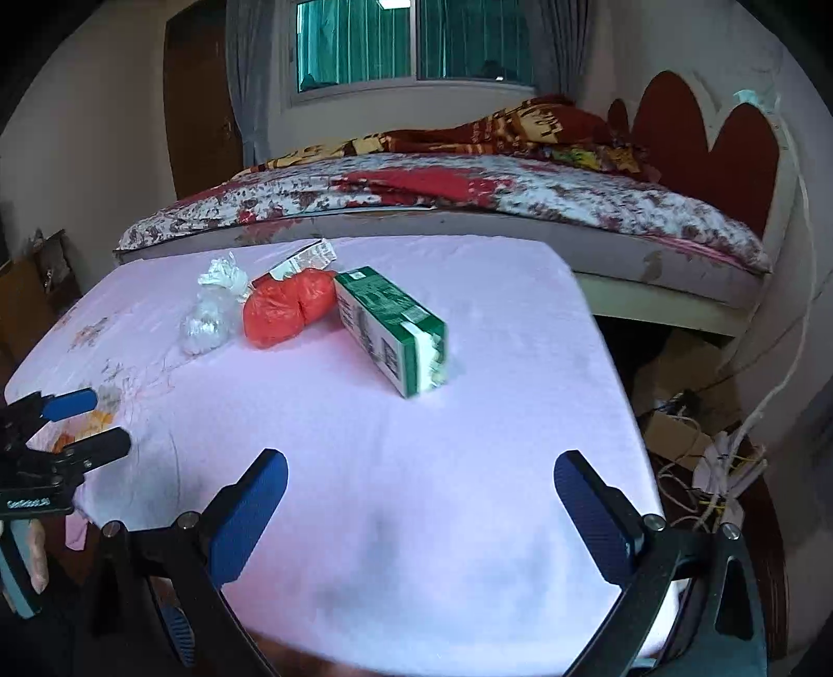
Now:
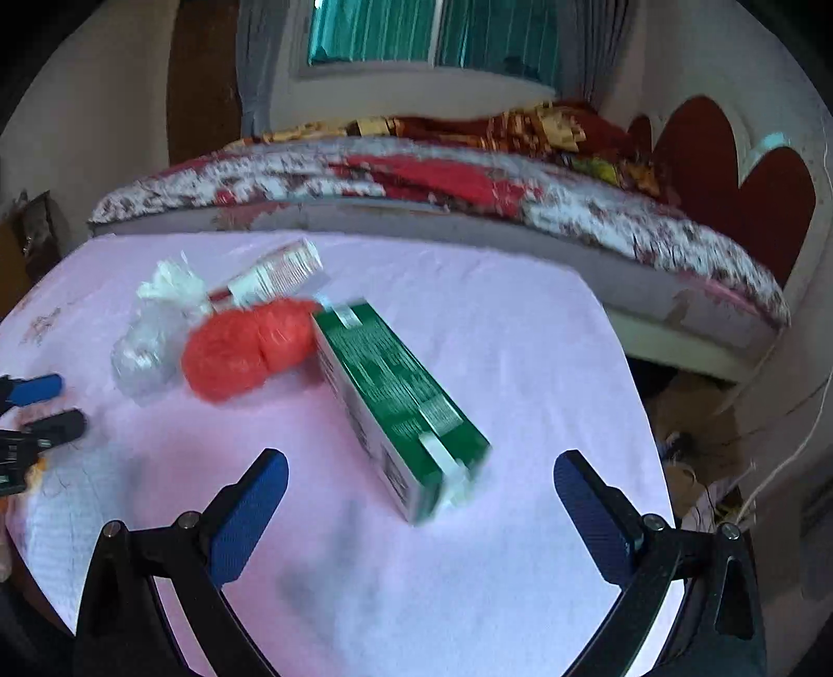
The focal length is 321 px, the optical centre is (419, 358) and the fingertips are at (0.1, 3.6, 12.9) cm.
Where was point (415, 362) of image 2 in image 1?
[400, 291]
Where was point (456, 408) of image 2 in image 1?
[425, 309]
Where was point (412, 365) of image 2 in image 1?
[398, 293]
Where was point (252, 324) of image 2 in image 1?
[293, 285]
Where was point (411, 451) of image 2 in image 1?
[396, 330]
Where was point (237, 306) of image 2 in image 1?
[279, 279]
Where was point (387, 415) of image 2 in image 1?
[383, 316]
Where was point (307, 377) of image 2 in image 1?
[331, 325]
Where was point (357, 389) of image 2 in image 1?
[365, 307]
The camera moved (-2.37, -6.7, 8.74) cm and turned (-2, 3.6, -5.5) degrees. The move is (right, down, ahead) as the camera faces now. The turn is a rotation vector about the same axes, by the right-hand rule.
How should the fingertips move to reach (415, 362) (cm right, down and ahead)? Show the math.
In image 1: (400, 291)
Lens distortion: small
Corrected for the turn = (400, 291) rotated by (2, -3.6, 5.5) degrees = (387, 276)
Shift in y = 276 − 362 = -86 px
Pixels from centre = 276 − 358 = -82 px
Depth = (focal length × move down − pixels from centre × move ahead) / shift = (321 × (-6.7) − (-82) × 8.74) / (-86) = (-2150.7 − (-716.68)) / (-86) = -1434.02 / (-86) = 16.7 cm
Right of the camera = (x − centre x) × depth / focal length = (415 − 419) × 16.7 / 321 = -0.2 cm
Down from the camera = (y − centre y) × depth / focal length = (362 − 358) × 16.7 / 321 = 0.2 cm
Offset = (right, down, depth) − fingertips = (-0.2, 0.2, 16.7) − (0.1, 3.6, 12.9) = (-0.3, -3.4, 3.8) cm
Between the fingers? no
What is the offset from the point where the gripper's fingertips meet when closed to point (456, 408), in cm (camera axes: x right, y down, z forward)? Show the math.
In image 1: (425, 309)
Lens distortion: small
Corrected for the turn = (425, 309) rotated by (2, -3.6, 5.5) degrees = (410, 297)
Shift in y = 297 − 408 = -111 px
Pixels from centre = 297 − 358 = -61 px
Depth = (focal length × move down − pixels from centre × move ahead) / shift = (321 × (-6.7) − (-61) × 8.74) / (-111) = (-2150.7 − (-533.14)) / (-111) = -1617.56 / (-111) = 14.6 cm
Right of the camera = (x − centre x) × depth / focal length = (456 − 419) × 14.6 / 321 = 1.7 cm
Down from the camera = (y − centre y) × depth / focal length = (408 − 358) × 14.6 / 321 = 2.3 cm
Offset = (right, down, depth) − fingertips = (1.7, 2.3, 14.6) − (0.1, 3.6, 12.9) = (1.6, -1.3, 1.7) cm
Between the fingers? no
